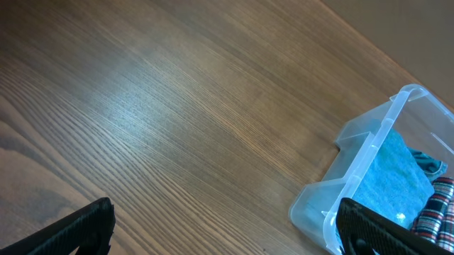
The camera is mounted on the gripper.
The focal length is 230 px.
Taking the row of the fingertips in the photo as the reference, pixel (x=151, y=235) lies below it.
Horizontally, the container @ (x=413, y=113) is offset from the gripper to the right.
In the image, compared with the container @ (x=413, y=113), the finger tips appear lower.
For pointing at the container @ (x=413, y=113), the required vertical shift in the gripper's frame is down.
